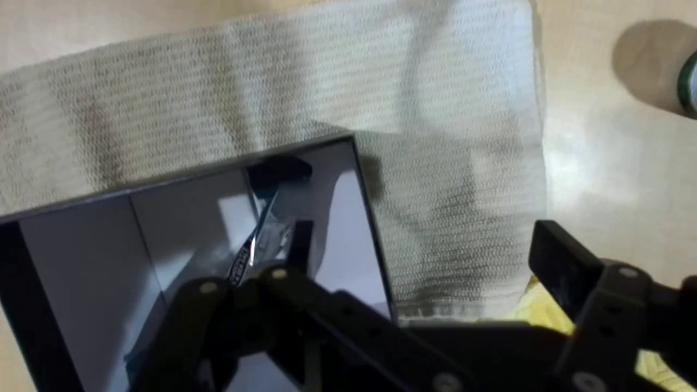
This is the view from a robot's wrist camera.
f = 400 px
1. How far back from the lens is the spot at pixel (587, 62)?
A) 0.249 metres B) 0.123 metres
A
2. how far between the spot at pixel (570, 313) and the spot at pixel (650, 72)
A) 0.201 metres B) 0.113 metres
A
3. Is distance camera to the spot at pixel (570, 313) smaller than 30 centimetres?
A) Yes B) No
A
